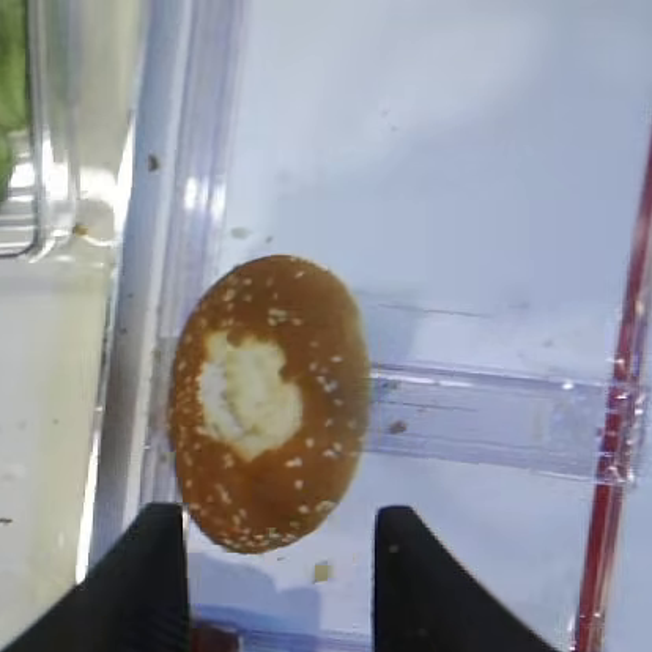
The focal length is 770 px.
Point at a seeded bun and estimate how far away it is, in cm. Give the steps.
Position in the image: (268, 400)
Opposite edges: (270, 257), (270, 548)
Size in pixels = 548 - 257 = 291 px
Actual size: about 8.7 cm
Distance = focal length * actual size / size in pixels = 770 * 8.7 / 291 = 23.0 cm
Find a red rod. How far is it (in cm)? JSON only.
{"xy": [646, 246], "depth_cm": 28.7}
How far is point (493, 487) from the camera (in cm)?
29.5
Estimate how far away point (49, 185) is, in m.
0.288
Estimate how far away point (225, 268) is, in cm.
29.1
